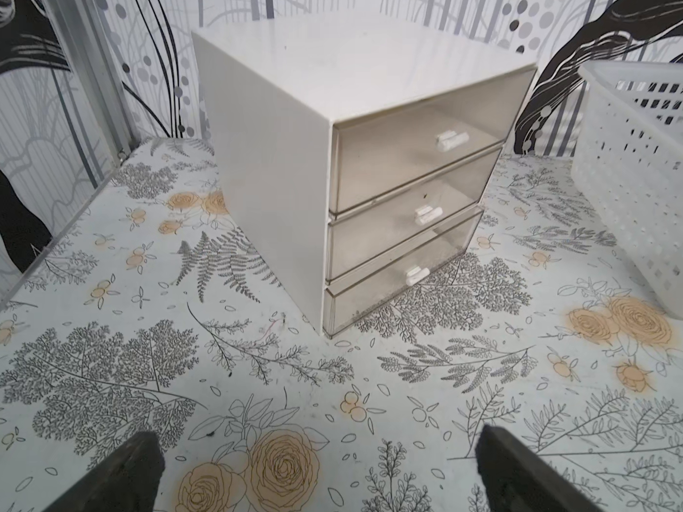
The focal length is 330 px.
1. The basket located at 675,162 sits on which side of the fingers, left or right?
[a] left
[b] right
b
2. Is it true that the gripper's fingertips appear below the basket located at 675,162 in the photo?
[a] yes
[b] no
a
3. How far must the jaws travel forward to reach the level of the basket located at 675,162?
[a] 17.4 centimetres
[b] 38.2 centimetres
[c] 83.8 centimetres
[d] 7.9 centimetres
a
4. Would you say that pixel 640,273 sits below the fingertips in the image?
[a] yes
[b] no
b
